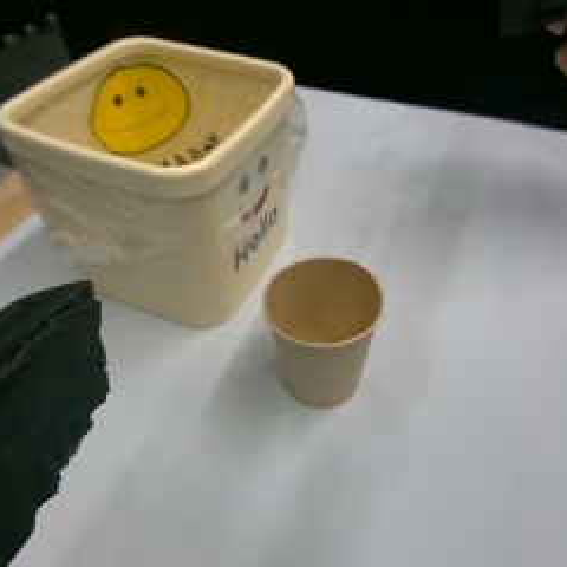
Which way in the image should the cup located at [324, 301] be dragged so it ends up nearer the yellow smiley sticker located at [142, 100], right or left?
left
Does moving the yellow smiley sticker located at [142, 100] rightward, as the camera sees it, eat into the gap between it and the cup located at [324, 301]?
yes
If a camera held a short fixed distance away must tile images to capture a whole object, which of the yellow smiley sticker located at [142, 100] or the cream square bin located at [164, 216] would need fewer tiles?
the yellow smiley sticker
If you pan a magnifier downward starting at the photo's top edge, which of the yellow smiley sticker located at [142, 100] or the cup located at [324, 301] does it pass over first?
the yellow smiley sticker
